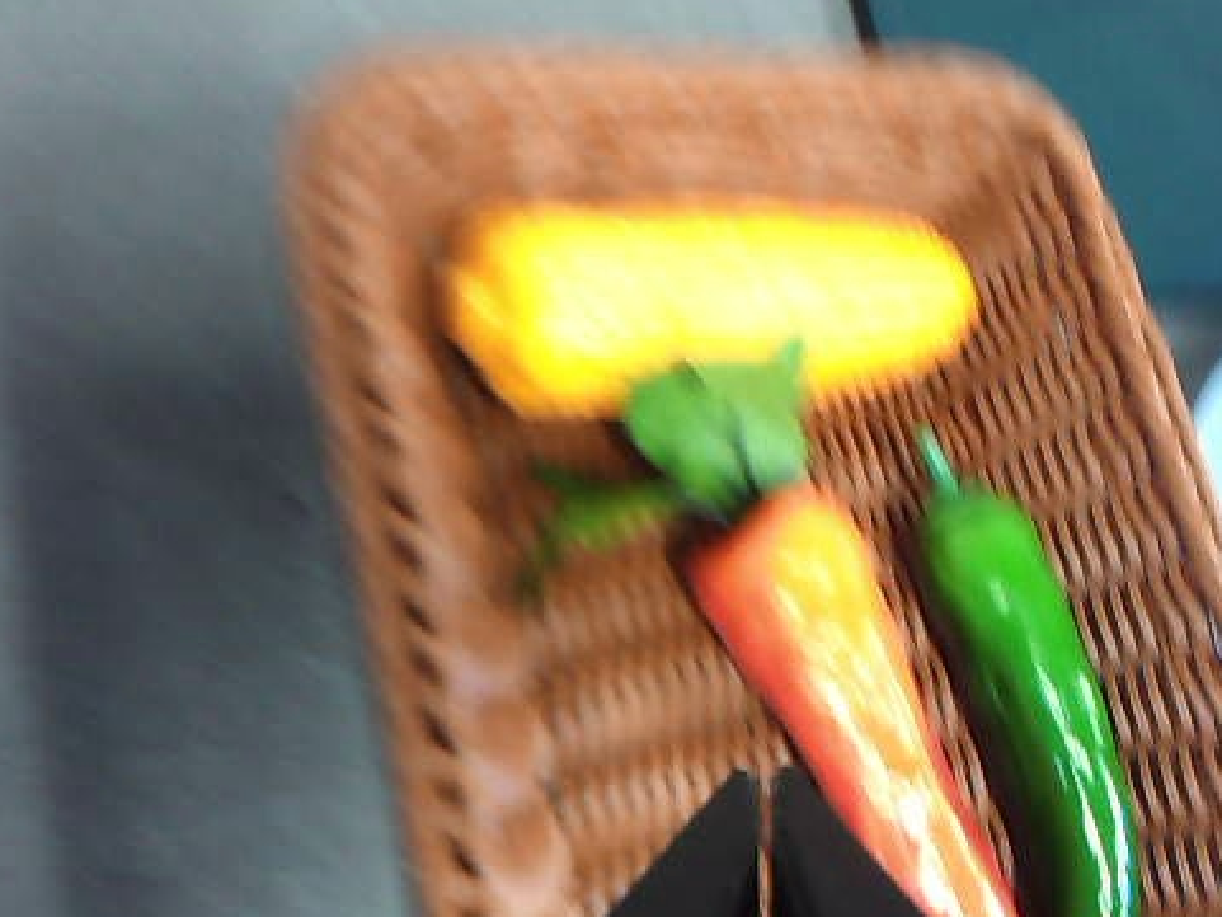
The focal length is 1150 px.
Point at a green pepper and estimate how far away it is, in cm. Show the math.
Location: (997, 595)
Opposite edges: (983, 754), (1108, 721)
Apparent size = sqrt((1108 - 983)**2 + (754 - 721)**2) = 129 px
Physical size ~ 3.3 cm
Distance from the camera = focal length * physical size / apparent size = 1150 * 3.3 / 129 = 29.4 cm
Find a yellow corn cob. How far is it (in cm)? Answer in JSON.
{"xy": [575, 298], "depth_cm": 23.5}
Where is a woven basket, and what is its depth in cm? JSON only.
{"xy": [562, 730], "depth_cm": 26.0}
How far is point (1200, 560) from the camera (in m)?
0.281
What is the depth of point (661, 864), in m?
0.103
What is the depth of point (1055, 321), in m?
0.305
